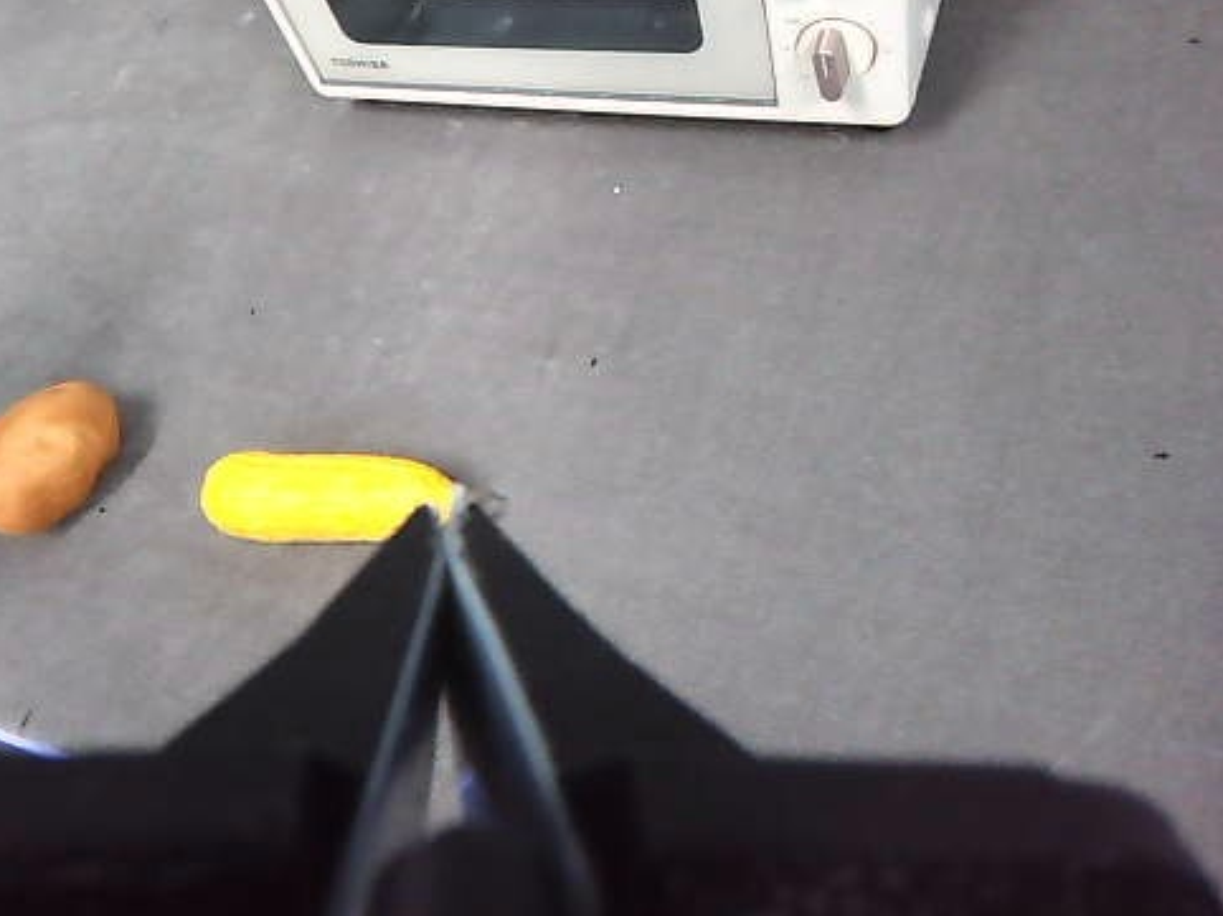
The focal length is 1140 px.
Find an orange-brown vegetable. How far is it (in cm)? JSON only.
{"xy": [29, 473], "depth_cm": 59.3}
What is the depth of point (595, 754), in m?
0.08
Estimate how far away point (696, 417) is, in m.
0.55
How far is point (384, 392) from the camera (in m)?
0.61
